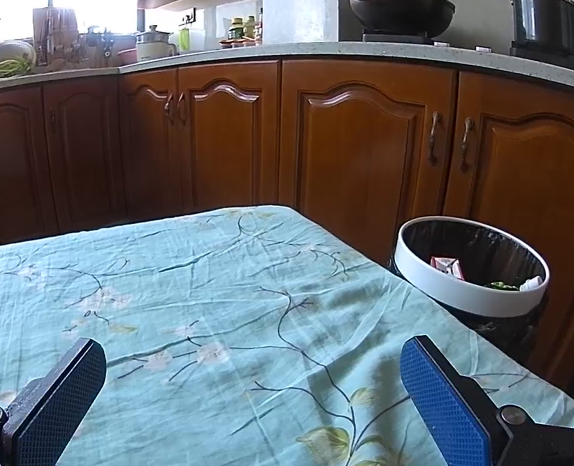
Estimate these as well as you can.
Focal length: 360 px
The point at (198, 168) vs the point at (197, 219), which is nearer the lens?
the point at (197, 219)

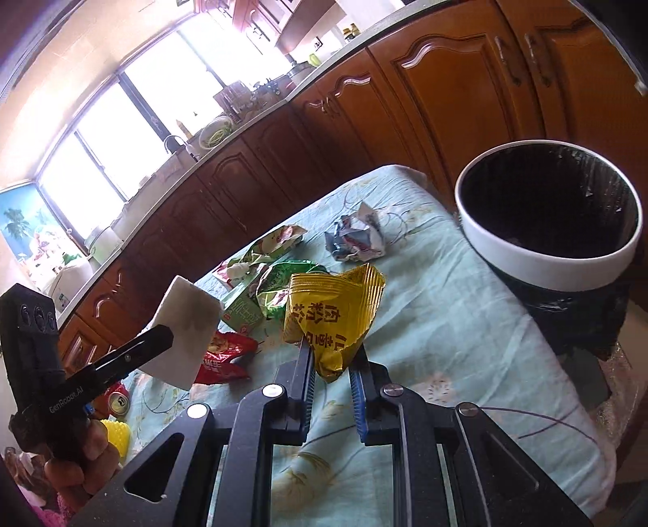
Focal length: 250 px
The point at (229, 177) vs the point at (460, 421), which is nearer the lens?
the point at (460, 421)

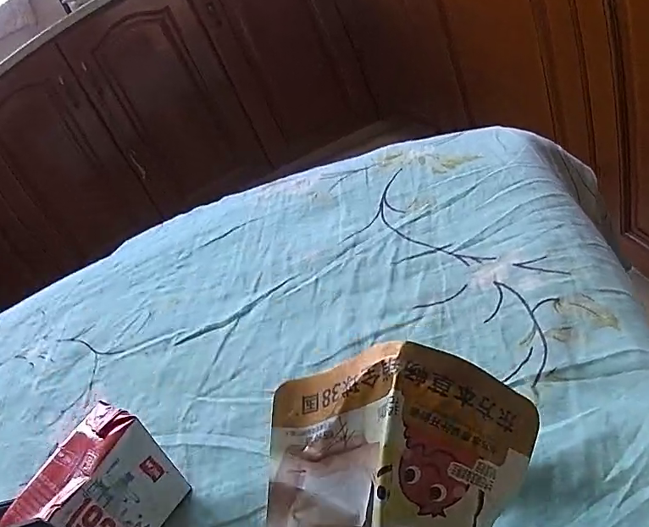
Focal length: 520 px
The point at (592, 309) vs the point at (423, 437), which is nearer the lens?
the point at (423, 437)

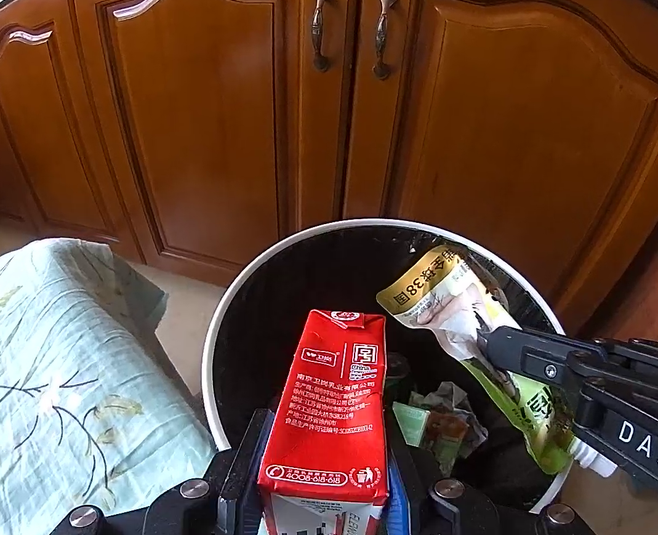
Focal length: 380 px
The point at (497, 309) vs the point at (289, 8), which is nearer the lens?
the point at (497, 309)

